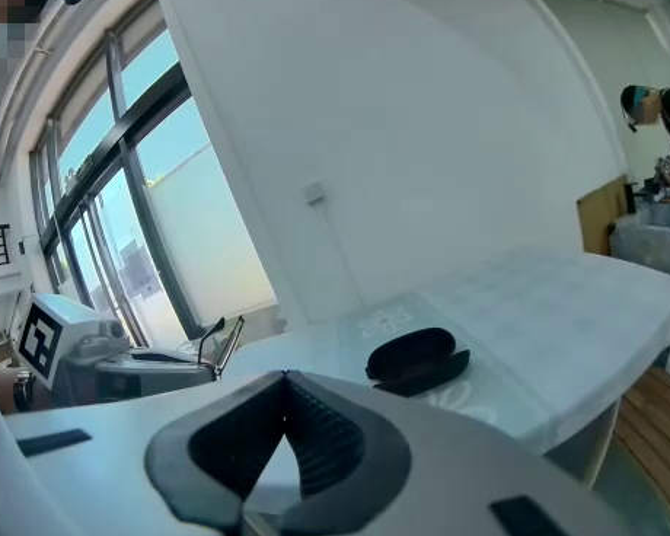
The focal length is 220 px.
Checking: how far is the point at column 206, row 439 from my camera right now in cm? No need to be exact. Just the number. 5
Please report the distance between the lens and the dark shell. I need it in cm. No need to be exact. Just the number. Answer "null" if you can't see it. 40
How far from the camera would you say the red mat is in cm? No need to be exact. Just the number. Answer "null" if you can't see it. null
